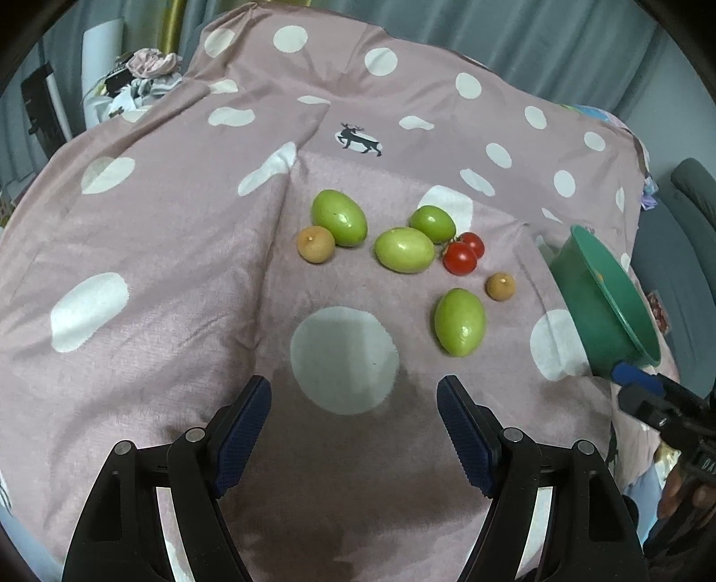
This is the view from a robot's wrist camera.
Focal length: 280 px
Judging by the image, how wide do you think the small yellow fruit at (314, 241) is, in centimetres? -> 2.6cm
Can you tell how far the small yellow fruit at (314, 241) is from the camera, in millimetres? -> 181mm
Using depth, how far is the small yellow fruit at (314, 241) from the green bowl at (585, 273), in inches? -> 10.0in
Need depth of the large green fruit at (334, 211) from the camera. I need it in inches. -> 7.5in
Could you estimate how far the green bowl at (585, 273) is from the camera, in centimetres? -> 19.9cm
